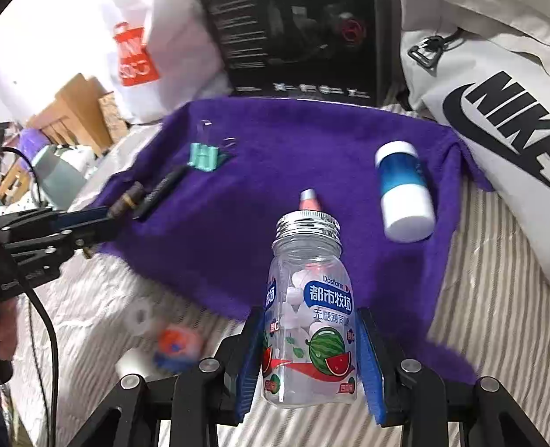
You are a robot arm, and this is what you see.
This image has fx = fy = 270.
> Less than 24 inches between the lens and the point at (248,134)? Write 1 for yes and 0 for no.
1
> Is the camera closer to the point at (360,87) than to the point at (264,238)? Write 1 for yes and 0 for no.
0
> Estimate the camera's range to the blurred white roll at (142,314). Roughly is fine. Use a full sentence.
Seen from the camera, the blurred white roll at (142,314) lies at a depth of 7 inches.
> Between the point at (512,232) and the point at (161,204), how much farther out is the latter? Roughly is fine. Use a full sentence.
Seen from the camera, the point at (161,204) lies further off than the point at (512,232) by about 4 inches.
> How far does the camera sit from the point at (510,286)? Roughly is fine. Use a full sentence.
The range from the camera to the point at (510,286) is 5 inches.
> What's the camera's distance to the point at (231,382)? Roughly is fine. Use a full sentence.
The range from the camera to the point at (231,382) is 3 inches.
